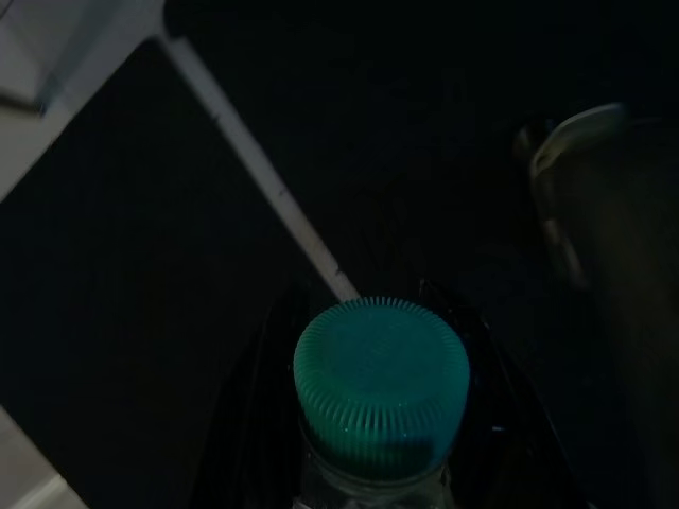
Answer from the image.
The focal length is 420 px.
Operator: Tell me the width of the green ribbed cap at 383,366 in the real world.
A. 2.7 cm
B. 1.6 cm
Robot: A.
